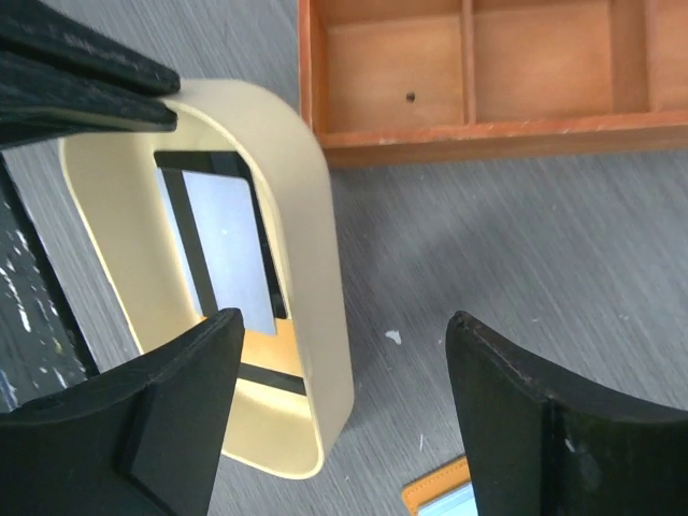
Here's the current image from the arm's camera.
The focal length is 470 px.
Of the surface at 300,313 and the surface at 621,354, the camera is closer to the surface at 300,313.
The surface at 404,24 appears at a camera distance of 28.2cm.
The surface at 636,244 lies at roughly 25.8cm from the camera.
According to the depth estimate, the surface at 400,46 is 28.2cm from the camera.
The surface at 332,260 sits 17.9cm from the camera.
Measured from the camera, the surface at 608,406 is 7.1cm away.
